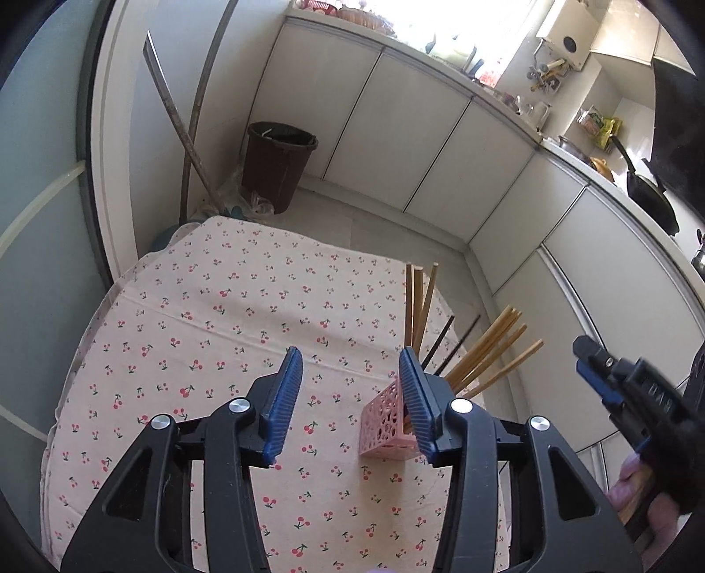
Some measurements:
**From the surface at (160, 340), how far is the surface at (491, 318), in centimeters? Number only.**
115.9

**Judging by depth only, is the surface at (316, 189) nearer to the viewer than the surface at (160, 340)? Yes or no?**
no

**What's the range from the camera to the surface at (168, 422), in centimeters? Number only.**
6.1

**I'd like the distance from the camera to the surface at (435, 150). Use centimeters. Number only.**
100.4

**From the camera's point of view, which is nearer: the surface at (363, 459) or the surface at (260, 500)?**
surface at (260, 500)

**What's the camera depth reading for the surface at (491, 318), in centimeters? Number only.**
106.5

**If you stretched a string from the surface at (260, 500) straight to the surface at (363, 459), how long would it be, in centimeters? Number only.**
13.4

